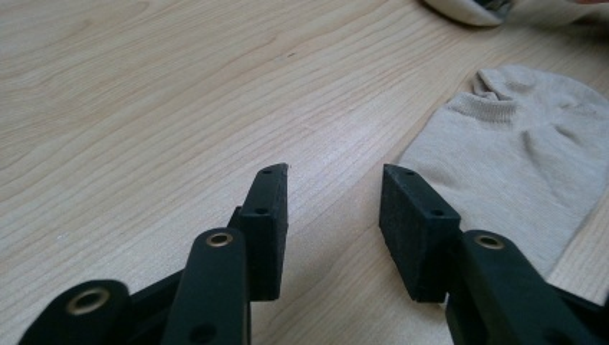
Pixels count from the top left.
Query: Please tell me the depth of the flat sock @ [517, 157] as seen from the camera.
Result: 16.7 cm from the camera.
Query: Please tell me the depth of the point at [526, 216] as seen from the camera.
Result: 14.9 cm from the camera.
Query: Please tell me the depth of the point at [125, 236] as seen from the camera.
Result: 13.9 cm from the camera.
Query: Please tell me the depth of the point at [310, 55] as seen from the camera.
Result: 21.0 cm from the camera.
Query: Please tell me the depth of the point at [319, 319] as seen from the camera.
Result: 12.4 cm from the camera.
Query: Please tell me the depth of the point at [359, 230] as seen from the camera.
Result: 14.5 cm from the camera.
